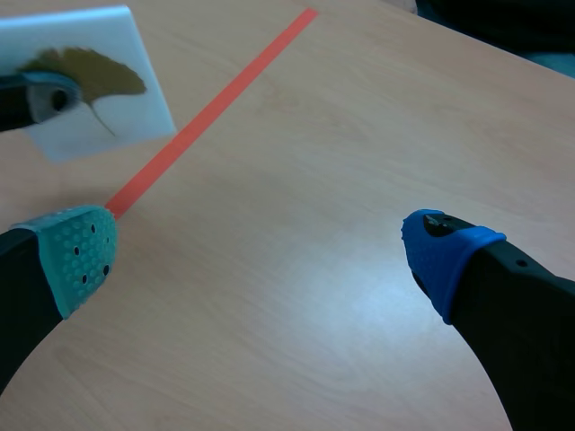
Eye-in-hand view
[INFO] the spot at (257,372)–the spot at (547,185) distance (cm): 38
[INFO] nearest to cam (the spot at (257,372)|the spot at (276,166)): spot at (257,372)
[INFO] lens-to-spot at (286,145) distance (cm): 39
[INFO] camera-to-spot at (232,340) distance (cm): 28
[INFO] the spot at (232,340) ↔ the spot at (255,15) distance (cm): 45
